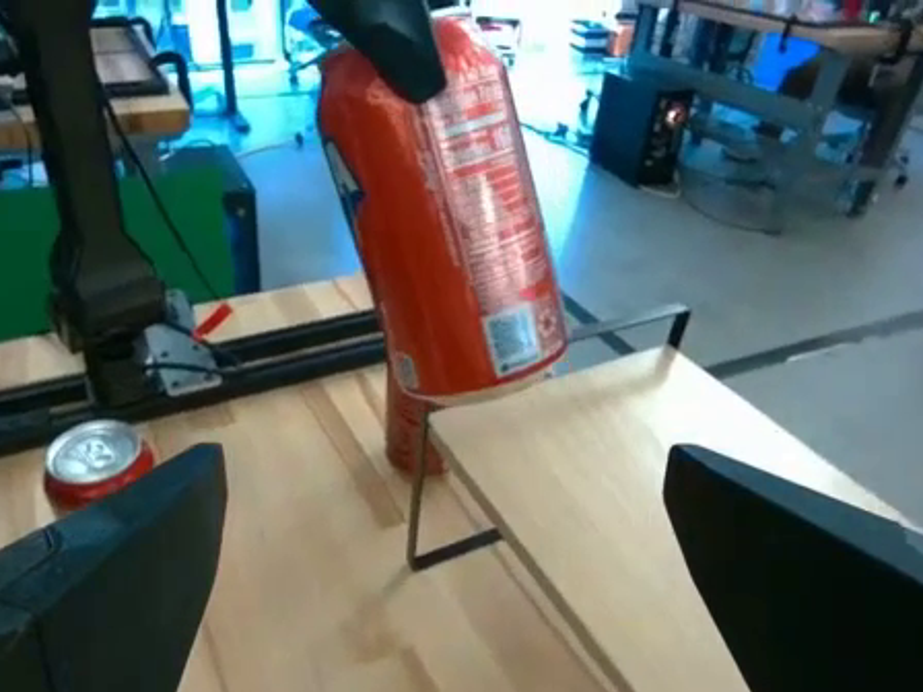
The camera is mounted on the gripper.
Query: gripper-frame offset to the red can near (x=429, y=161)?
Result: Left: 0.1 inches; up: 1.7 inches; forward: 4.5 inches
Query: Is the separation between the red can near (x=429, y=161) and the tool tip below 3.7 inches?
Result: No
